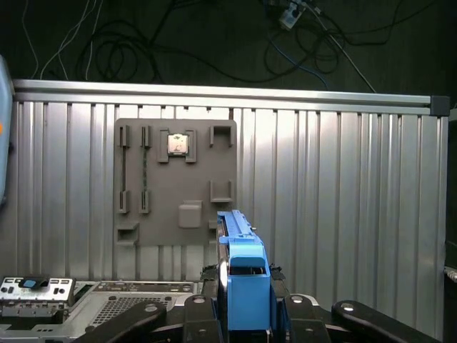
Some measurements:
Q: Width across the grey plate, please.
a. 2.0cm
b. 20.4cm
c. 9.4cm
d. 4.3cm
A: b.
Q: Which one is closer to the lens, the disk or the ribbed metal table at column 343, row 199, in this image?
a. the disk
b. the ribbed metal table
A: a.
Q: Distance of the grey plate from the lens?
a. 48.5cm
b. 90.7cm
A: a.
